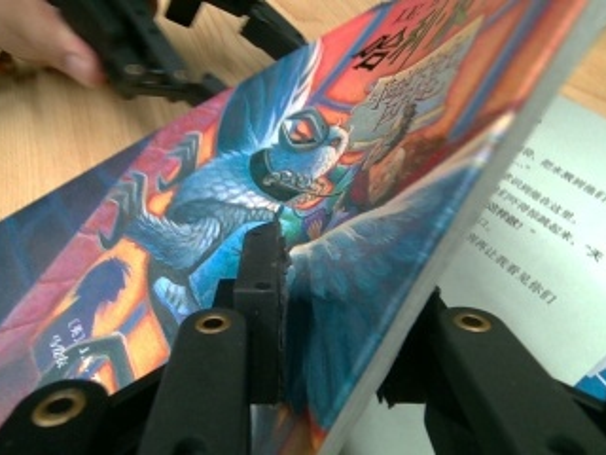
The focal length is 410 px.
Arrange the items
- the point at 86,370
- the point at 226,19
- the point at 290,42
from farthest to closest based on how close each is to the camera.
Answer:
the point at 226,19, the point at 290,42, the point at 86,370

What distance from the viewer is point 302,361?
0.08 m

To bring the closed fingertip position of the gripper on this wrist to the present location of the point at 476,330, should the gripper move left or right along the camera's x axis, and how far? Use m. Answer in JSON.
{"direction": "right", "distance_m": 0.025}

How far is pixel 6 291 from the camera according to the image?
0.14 m

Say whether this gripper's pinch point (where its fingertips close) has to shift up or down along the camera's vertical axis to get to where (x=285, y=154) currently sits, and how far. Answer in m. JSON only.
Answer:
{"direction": "up", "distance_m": 0.032}

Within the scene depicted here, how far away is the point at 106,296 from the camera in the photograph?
13.1 cm

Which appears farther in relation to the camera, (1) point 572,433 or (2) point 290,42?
(2) point 290,42

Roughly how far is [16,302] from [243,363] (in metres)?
0.11

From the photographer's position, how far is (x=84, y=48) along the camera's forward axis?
19.8 centimetres

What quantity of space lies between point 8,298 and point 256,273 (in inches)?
4.20

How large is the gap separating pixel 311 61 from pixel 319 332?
0.11 meters

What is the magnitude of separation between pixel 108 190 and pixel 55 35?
0.10 meters

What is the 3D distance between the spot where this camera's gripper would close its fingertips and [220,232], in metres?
0.04

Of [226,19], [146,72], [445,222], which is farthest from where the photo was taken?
[226,19]

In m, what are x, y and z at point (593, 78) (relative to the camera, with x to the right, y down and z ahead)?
(0.156, -0.080, 0.226)

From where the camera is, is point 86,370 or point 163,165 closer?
point 86,370

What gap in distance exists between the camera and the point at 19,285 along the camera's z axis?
0.14 m

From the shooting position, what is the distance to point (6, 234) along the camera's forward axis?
153 millimetres

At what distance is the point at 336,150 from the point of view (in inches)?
5.01

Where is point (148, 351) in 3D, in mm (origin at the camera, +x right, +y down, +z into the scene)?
(-45, 36, 118)

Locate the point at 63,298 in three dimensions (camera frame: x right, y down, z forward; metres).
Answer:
(-0.079, 0.023, 0.132)

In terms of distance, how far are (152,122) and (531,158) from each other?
19.9 centimetres

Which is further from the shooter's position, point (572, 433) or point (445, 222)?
point (445, 222)

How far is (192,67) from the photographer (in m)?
0.27

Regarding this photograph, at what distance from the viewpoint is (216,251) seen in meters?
0.14

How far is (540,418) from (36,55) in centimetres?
26.9

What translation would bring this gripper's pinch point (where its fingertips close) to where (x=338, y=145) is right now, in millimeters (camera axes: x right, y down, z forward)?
(7, -32, 15)
